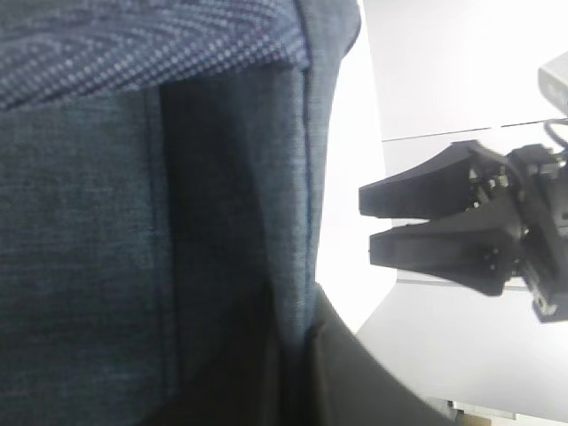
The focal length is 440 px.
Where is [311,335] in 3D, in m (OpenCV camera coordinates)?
(0.006, 0.028, 0.089)

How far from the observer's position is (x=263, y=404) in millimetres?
66

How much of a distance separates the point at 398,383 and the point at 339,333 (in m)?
0.019

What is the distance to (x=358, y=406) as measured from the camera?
2.58 inches

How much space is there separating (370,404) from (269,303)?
40mm

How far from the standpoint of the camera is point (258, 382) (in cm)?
7.2

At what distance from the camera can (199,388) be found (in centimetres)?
7.1

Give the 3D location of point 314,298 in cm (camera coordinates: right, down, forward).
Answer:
(0.7, 2.3, 10.1)

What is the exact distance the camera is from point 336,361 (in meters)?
0.079

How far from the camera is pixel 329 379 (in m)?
0.073

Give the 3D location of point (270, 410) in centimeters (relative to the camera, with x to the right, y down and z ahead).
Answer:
(-0.2, 3.2, 6.6)

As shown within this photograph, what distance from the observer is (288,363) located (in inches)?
3.54

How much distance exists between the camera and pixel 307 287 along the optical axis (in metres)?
0.096

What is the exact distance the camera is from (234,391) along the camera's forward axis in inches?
2.74

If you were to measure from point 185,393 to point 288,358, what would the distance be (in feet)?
0.088
